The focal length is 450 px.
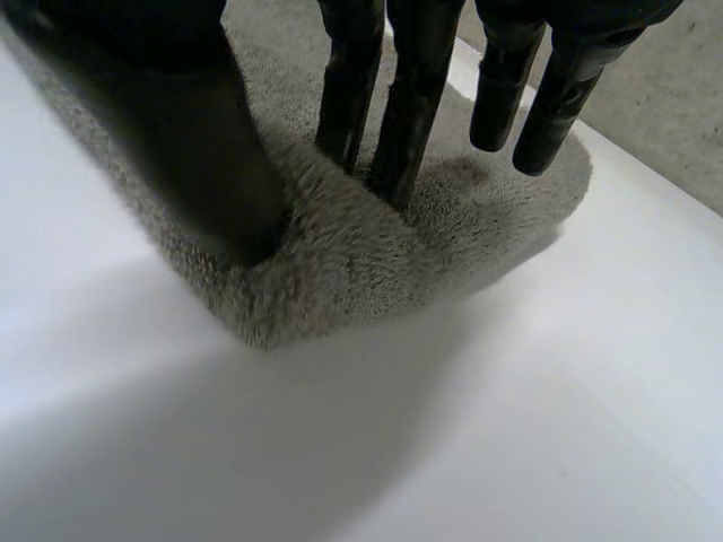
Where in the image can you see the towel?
(316,260)

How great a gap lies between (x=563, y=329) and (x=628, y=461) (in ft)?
0.320

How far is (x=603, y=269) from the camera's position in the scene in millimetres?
397

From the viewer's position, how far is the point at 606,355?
13.22 inches

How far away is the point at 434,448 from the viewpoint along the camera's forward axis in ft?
0.842

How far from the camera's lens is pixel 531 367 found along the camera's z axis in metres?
0.312

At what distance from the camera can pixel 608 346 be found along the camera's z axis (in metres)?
0.342

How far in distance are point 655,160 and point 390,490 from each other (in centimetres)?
58.5

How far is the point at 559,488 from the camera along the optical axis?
26.3cm

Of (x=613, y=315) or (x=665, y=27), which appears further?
(x=665, y=27)

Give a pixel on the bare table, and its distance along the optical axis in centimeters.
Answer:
(508, 429), 27.8 centimeters

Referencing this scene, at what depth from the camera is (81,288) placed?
0.252 meters

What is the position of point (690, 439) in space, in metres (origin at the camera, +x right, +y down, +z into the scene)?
(0.230, 0.119, 0.304)

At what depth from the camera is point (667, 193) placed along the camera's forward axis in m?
0.542

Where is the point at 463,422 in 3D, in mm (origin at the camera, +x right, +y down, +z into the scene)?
(65, 95, 272)

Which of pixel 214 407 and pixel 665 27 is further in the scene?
pixel 665 27

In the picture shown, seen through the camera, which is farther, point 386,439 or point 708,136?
point 708,136

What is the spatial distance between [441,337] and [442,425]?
0.062 metres

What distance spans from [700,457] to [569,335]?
0.111 m
